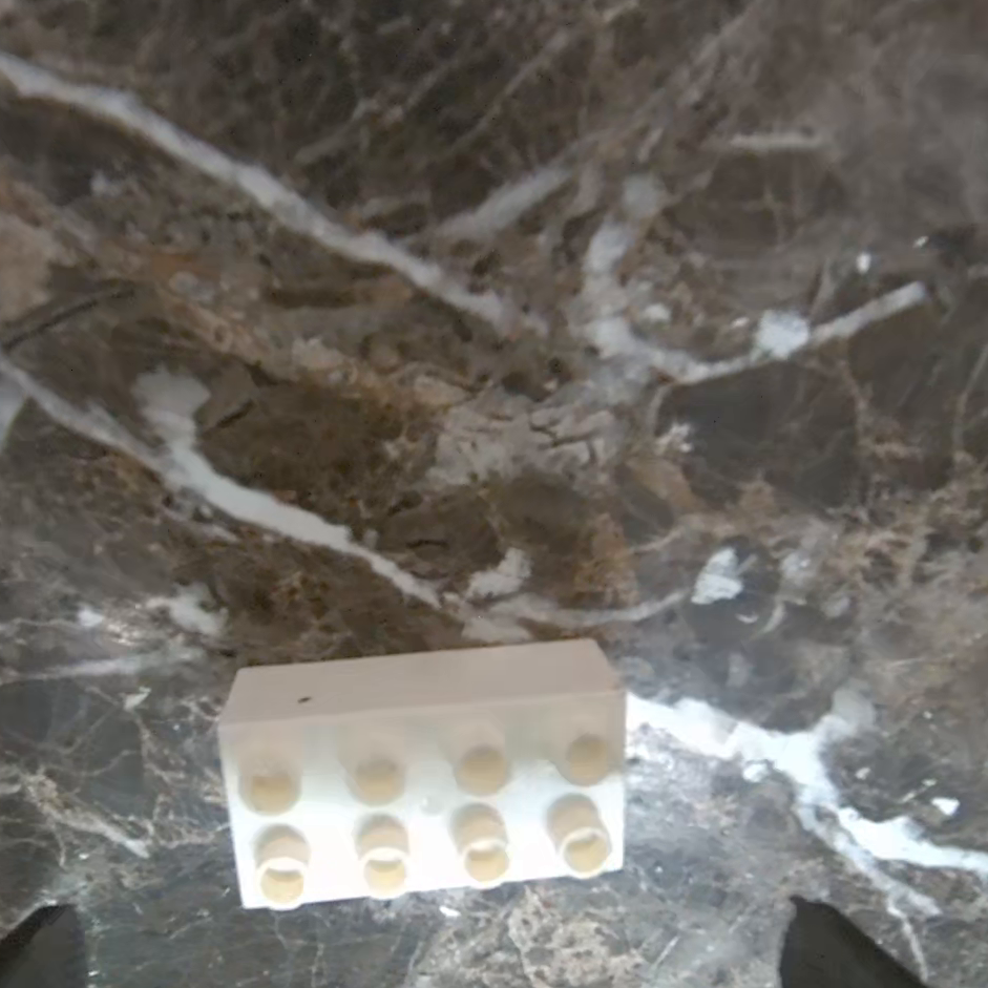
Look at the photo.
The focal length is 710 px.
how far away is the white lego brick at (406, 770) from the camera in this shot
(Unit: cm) 11.0 centimetres
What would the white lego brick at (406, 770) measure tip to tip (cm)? 6.2 centimetres
